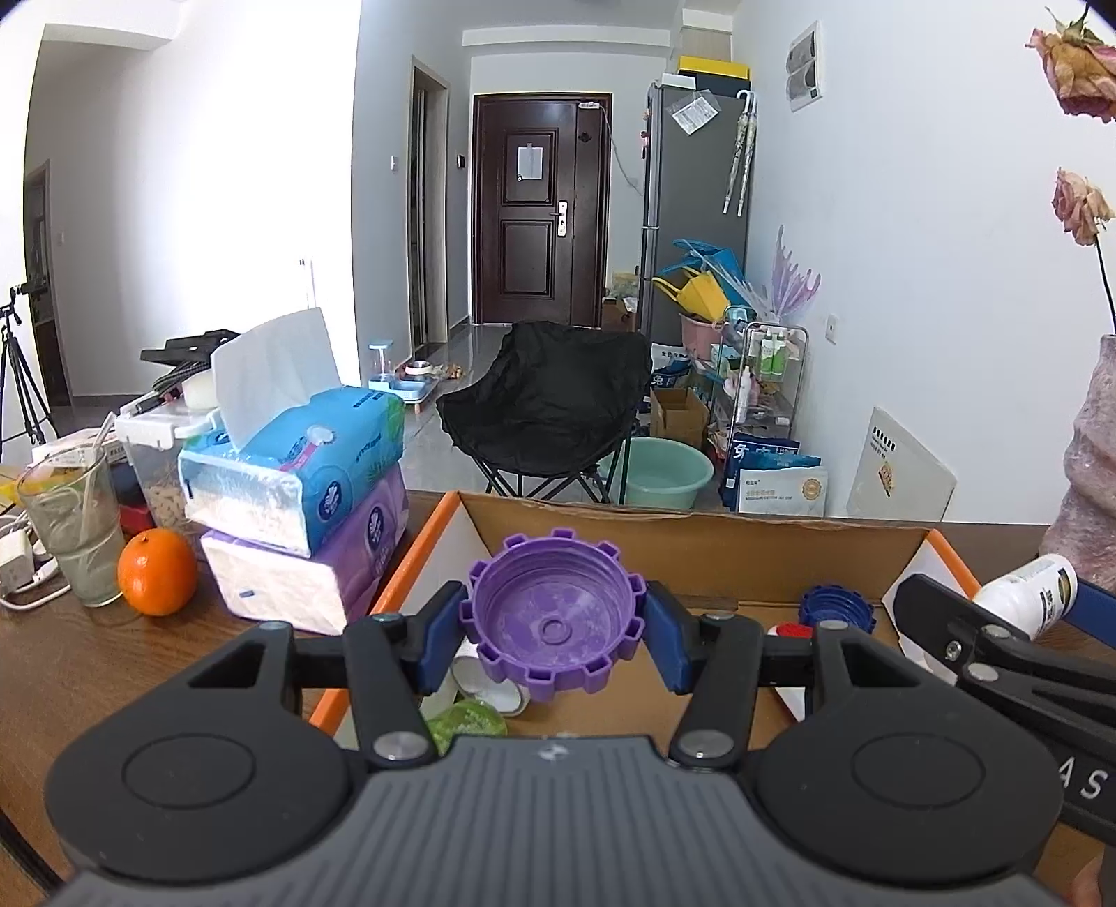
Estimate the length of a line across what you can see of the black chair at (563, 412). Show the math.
Real span ≈ 54.1 cm
Edges: (439, 396), (636, 422)
Span in pixels = √((636 - 439)² + (422 - 396)²) = 199 px
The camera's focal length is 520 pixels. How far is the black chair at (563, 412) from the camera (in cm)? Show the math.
Depth = focal length · real span / span in pixels = 520 · 54.1 / 199 = 141.4 cm
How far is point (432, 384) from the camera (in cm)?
277.1
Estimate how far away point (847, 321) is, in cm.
139.6
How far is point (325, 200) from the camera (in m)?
2.108
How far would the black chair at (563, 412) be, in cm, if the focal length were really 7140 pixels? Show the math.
Depth = focal length · real span / span in pixels = 7140 · 54.1 / 199 = 1941.1 cm
